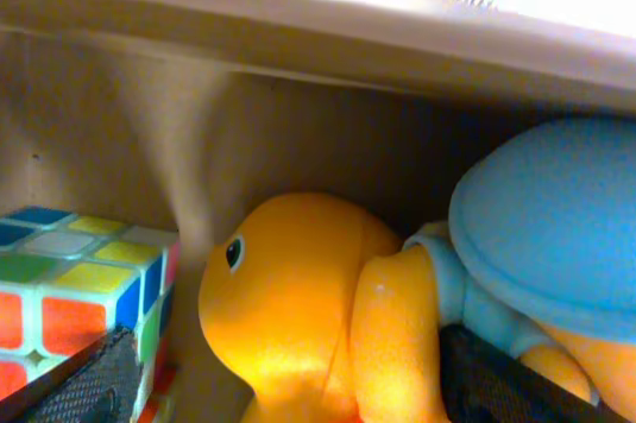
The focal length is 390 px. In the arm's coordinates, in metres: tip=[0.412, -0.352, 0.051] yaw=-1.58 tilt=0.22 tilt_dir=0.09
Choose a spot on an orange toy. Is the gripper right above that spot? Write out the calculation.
Orange toy: pixel (322, 311)
Where the gripper would land: (286, 346)
Offset right in the picture ≈ 0.009 m
Offset up in the picture ≈ 0.009 m
Picture right, in the arm's axes = (cos(yaw), sin(yaw)) = (cos(-1.58), sin(-1.58)) = (-0.009, -1.000)
Picture up, in the arm's axes = (-sin(yaw), cos(yaw)) = (1.000, -0.009)
Move = offset right * picture right + offset up * picture up = 0.009 * (-0.009, -1.000) + 0.009 * (1.000, -0.009) = (0.009, -0.009) m
New position = tip + move = (0.412, -0.352) + (0.009, -0.009) = (0.421, -0.361) m
Distance to move = sqrt(0.009^2 + (-0.009)^2) = 0.013 m
Lined up (within 0.02 m)? 0.013 < 0.02, so yes
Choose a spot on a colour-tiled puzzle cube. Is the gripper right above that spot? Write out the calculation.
Colour-tiled puzzle cube: pixel (50, 275)
Where the gripper would land: (286, 346)
Offset right in the picture ≈ -0.060 m
Offset up in the picture ≈ 0.015 m
Picture right, in the arm's axes = (cos(yaw), sin(yaw)) = (cos(-1.58), sin(-1.58)) = (-0.009, -1.000)
Picture up, in the arm's axes = (-sin(yaw), cos(yaw)) = (1.000, -0.009)
Move = offset right * picture right + offset up * picture up = -0.060 * (-0.009, -1.000) + 0.015 * (1.000, -0.009) = (0.016, 0.060) m
New position = tip + move = (0.412, -0.352) + (0.016, 0.060) = (0.428, -0.292) m
Distance to move = sqrt(0.016^2 + 0.060^2) = 0.062 m
Lined up (within 0.02 m)? 0.062 >= 0.02, so no
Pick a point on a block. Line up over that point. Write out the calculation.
Block: pixel (88, 302)
Where the gripper would land: (286, 346)
Offset right in the picture ≈ -0.047 m
Offset up in the picture ≈ 0.012 m
Picture right, in the arm's axes = (cos(yaw), sin(yaw)) = (cos(-1.58), sin(-1.58)) = (-0.009, -1.000)
Picture up, in the arm's axes = (-sin(yaw), cos(yaw)) = (1.000, -0.009)
Move = offset right * picture right + offset up * picture up = -0.047 * (-0.009, -1.000) + 0.012 * (1.000, -0.009) = (0.012, 0.047) m
New position = tip + move = (0.412, -0.352) + (0.012, 0.047) = (0.424, -0.305) m
Distance to move = sqrt(0.012^2 + 0.047^2) = 0.049 m
Lined up before the move (within 0.02 m)? 0.049 >= 0.02, so no
